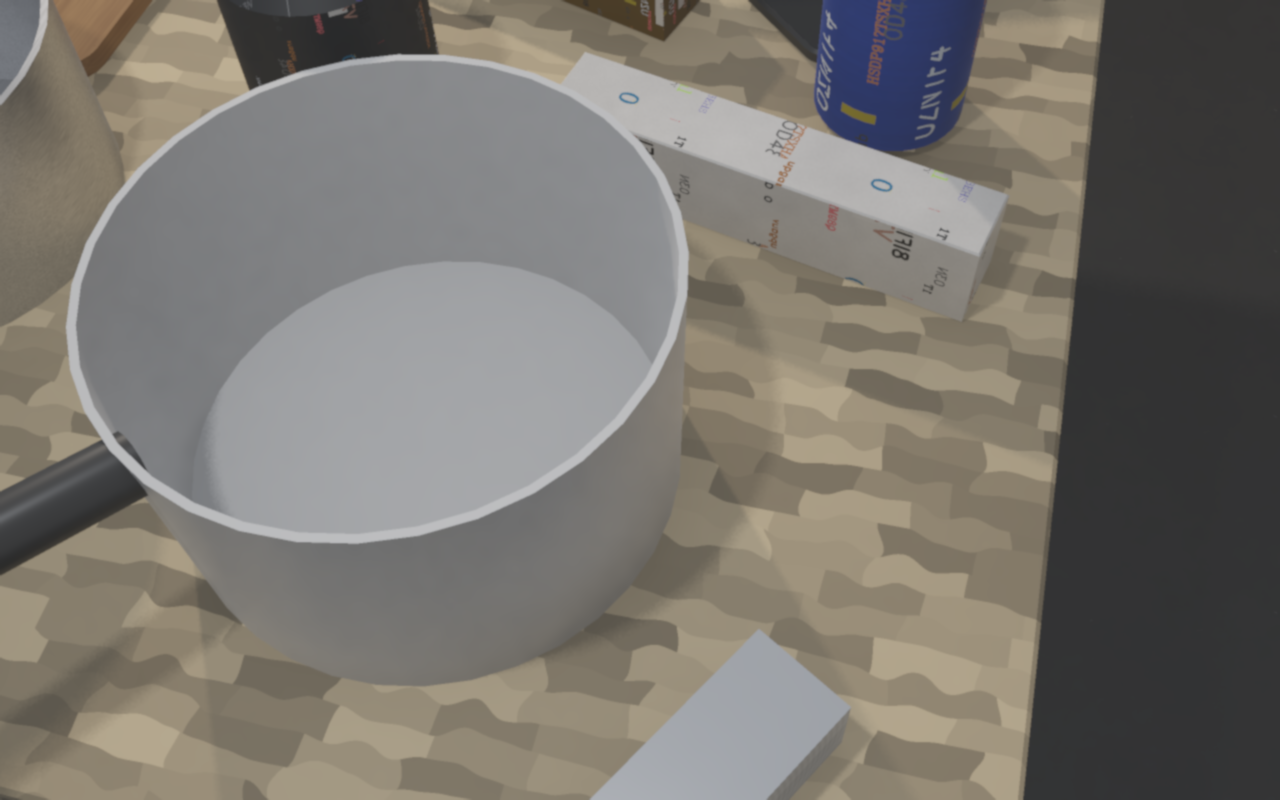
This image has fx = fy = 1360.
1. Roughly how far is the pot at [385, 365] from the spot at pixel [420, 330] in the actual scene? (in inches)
0.9
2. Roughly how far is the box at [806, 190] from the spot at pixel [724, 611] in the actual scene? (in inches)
6.8
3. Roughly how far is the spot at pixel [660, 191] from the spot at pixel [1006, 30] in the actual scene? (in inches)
11.3
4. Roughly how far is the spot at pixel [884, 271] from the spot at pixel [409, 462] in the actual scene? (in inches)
8.2
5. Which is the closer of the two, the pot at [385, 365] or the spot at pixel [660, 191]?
spot at pixel [660, 191]
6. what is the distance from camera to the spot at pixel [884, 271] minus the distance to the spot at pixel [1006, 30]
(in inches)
-3.9
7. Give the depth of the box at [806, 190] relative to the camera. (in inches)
21.6
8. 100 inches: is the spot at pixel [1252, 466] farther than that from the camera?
No.
